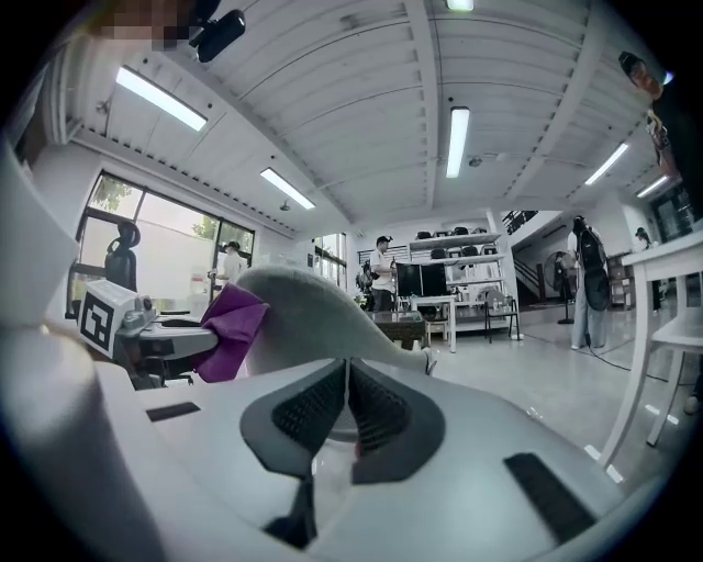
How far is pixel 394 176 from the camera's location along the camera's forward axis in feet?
8.749

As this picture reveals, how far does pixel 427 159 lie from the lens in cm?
206.0

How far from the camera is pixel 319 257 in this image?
5.534 m

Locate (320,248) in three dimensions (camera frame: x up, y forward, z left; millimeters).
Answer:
(1014, 5553, 1088)

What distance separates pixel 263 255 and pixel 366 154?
3183 mm

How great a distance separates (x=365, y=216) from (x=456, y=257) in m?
2.403

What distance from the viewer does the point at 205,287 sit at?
226.7cm

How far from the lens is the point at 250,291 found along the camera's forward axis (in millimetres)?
221

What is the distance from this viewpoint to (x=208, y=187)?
2.354 metres

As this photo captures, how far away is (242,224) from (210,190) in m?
1.151

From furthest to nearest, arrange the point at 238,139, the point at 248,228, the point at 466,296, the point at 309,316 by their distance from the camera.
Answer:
the point at 466,296, the point at 248,228, the point at 238,139, the point at 309,316

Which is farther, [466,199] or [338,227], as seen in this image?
[338,227]

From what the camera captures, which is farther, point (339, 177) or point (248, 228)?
point (248, 228)

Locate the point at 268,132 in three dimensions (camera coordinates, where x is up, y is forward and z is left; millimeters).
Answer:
(1842, 1551, 1051)

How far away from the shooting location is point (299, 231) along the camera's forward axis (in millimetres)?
4744

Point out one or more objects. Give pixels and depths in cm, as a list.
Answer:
- cloth [232, 321]: 18.0 cm
- chair [319, 313]: 20.6 cm

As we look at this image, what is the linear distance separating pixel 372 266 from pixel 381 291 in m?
0.407

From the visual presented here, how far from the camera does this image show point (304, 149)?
2.024 meters
